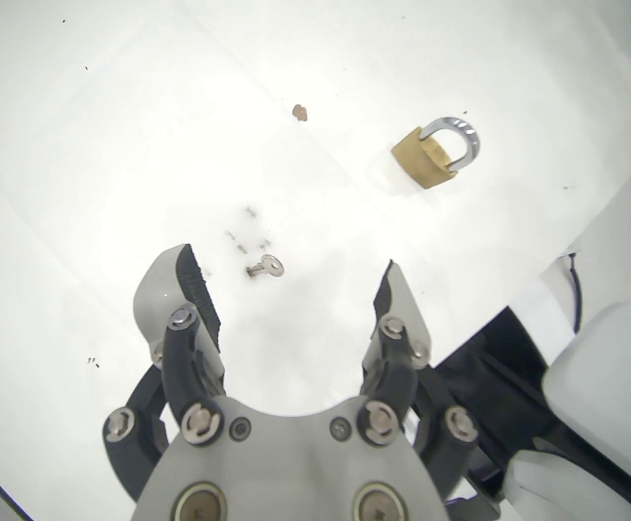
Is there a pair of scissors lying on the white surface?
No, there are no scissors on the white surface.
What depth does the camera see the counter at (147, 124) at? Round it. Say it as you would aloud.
Seventeen centimetres.
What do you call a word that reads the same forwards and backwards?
A palindrome
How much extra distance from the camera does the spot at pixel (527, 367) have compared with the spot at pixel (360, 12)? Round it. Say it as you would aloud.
Thirty-one centimetres.
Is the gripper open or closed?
It is open.
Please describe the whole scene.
A two-fingered robot gripper with dark finger pads reaches over a white surface. A brass-coloured padlock with a silver shackle and a small silver key lie on the surface, along with a small brown speck and some tiny marks. Black and white equipment is visible at the lower right.
